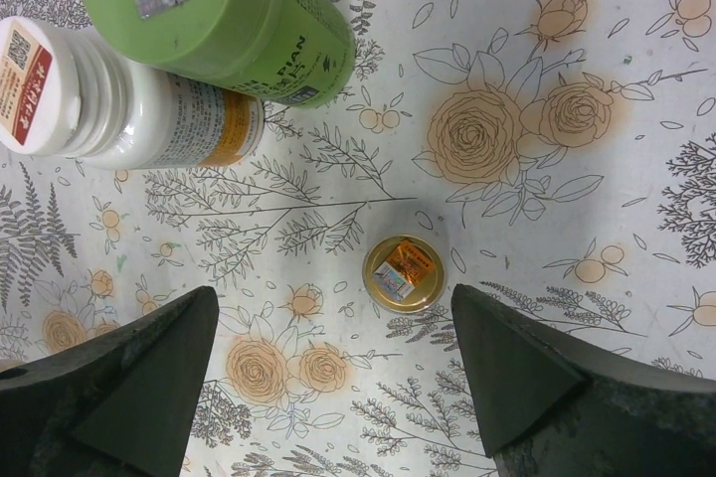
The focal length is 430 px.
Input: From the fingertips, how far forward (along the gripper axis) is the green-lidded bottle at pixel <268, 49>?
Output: In the gripper's forward direction, the gap from the tips to the green-lidded bottle at pixel <268, 49> measures 4.6 centimetres.
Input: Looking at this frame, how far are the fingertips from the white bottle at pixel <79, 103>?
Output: Right now, the white bottle at pixel <79, 103> is 9.7 centimetres from the gripper tips.
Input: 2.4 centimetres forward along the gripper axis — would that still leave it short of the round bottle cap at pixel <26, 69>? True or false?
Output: True.
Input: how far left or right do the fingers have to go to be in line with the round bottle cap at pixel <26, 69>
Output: The left/right displacement of the round bottle cap at pixel <26, 69> relative to the tool tip is 8.9 centimetres to the left.
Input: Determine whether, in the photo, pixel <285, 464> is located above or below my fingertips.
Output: Pixel <285, 464> appears below the fingertips in the photo.
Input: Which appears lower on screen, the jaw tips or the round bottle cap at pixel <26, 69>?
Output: In the image, the jaw tips appear lower than the round bottle cap at pixel <26, 69>.
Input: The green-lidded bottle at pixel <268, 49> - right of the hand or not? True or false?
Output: False.
